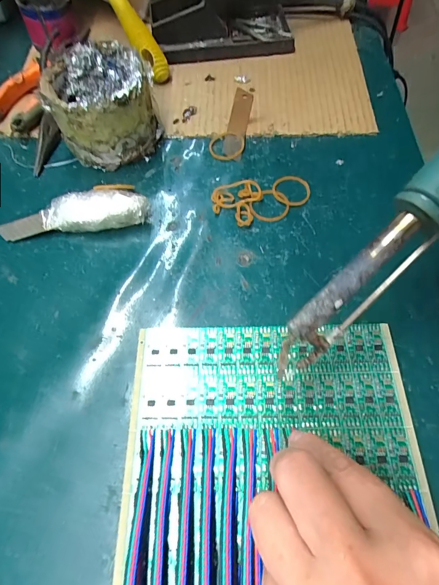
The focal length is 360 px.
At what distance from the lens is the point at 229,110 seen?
33.9 cm

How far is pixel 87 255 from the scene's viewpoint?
10.80 inches

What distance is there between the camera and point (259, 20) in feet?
1.288

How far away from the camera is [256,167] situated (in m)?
0.312

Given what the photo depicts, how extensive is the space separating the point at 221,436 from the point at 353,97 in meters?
0.330

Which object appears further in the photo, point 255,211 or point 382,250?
point 255,211

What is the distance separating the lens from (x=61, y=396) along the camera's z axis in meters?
0.222

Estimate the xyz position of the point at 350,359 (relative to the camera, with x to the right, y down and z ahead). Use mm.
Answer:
(84, 43, 228)

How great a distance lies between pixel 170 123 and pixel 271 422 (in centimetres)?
27.8

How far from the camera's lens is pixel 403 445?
0.202 meters

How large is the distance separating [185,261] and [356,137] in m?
0.196

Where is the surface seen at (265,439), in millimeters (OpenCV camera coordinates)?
(27, 85, 208)

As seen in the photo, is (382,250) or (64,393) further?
(64,393)

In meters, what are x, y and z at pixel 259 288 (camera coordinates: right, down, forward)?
(0.028, -0.003, 0.256)

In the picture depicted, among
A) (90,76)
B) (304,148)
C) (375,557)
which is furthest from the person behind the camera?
(304,148)

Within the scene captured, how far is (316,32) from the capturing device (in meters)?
0.398

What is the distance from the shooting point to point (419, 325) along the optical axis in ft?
0.771

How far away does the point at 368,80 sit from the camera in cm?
36.1

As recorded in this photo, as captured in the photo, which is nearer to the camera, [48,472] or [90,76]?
[48,472]

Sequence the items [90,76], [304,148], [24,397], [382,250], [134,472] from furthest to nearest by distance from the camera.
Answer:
1. [304,148]
2. [90,76]
3. [24,397]
4. [134,472]
5. [382,250]

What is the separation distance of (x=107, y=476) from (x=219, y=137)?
284 mm

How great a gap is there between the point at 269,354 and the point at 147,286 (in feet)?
0.329

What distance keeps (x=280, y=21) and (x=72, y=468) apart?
0.467 meters
